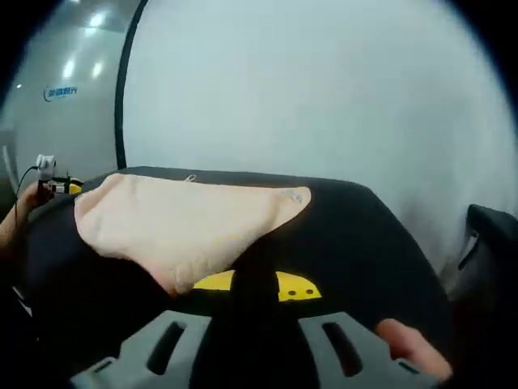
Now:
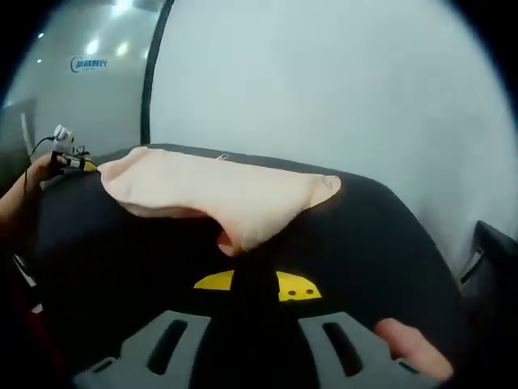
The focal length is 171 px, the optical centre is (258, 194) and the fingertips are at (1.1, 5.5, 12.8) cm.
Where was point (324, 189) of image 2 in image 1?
[291, 205]
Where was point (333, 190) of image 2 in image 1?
[302, 206]
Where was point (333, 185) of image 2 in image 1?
[301, 199]
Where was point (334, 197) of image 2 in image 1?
[301, 214]
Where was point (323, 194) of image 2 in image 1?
[289, 211]
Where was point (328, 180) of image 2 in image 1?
[296, 194]
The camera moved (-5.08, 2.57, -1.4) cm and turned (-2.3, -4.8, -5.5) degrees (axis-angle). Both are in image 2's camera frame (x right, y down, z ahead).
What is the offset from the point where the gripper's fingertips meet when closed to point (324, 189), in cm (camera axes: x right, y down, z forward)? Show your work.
Match in image 1: (291, 205)
Lens distortion: too large to triangulate
Estimated depth ≈ 30.7 cm
Right of the camera ≈ 12.5 cm
Down from the camera ≈ -0.9 cm
From the fingertips = (right, down, depth) - fingertips = (12.5, -0.9, 30.7) - (1.1, 5.5, 12.8) = (11.4, -6.4, 17.9) cm
Between the fingers? no
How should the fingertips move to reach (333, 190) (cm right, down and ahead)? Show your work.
Match in image 1: (302, 206)
Lens distortion: too large to triangulate
Estimated depth ≈ 31.5 cm
Right of the camera ≈ 14.9 cm
Down from the camera ≈ -0.6 cm
From the fingertips = (right, down, depth) - fingertips = (14.9, -0.6, 31.5) - (1.1, 5.5, 12.8) = (13.8, -6.1, 18.7) cm
Between the fingers? no
